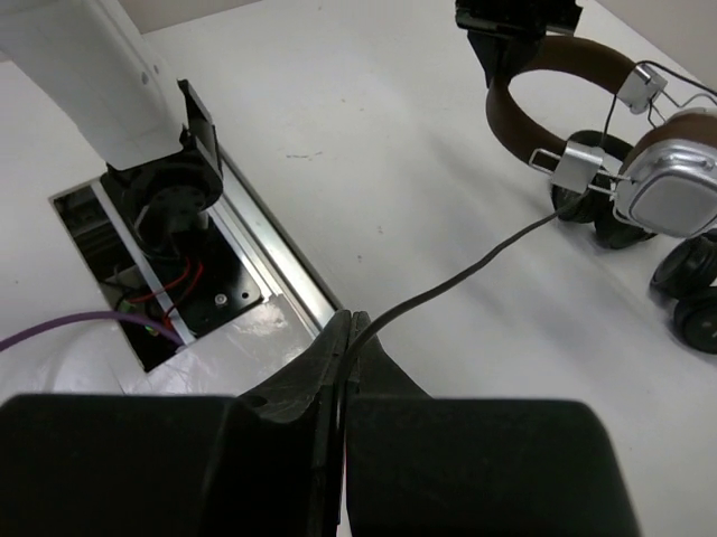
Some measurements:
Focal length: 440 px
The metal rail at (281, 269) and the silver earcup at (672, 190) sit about 32.1 centimeters from each other.
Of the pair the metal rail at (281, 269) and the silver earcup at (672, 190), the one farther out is the metal rail.
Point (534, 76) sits 62.6 centimeters from the camera.
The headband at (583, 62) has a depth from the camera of 37.4 centimeters.
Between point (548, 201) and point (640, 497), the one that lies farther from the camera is point (548, 201).
